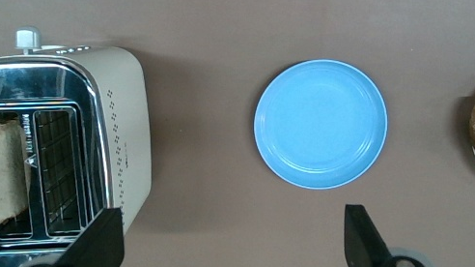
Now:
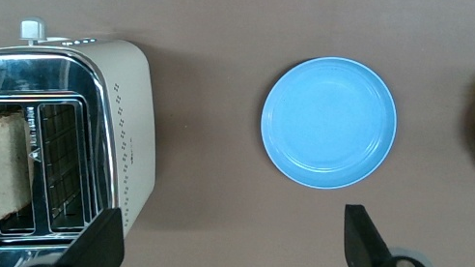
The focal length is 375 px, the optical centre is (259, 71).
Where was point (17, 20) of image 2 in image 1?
[13, 30]
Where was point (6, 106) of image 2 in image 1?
[2, 114]
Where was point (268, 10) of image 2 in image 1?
[259, 14]
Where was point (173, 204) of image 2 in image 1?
[170, 207]
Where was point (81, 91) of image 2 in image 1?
[75, 98]
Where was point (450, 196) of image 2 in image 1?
[443, 194]
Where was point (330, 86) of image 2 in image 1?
[322, 88]
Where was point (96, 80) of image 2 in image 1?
[89, 87]
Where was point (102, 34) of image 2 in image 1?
[97, 41]
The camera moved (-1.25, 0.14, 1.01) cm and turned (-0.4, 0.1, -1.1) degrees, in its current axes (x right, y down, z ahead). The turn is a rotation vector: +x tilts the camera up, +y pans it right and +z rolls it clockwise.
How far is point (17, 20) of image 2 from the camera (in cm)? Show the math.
Same point in image 1: (13, 30)
Lens distortion: small
With the camera's turn undone = (13, 30) rotated by (0.4, -0.1, 1.1) degrees = (13, 23)
Shift in x = 13 - 17 = -4 px, too small to triangulate
Depth by eye ≈ 53.3 cm
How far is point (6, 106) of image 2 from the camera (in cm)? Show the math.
Same point in image 1: (2, 114)
Lens distortion: small
With the camera's turn undone = (2, 114) rotated by (0.4, -0.1, 1.1) degrees = (0, 106)
Shift in x = 0 - 6 = -6 px, too small to triangulate
Depth by eye ≈ 37.9 cm
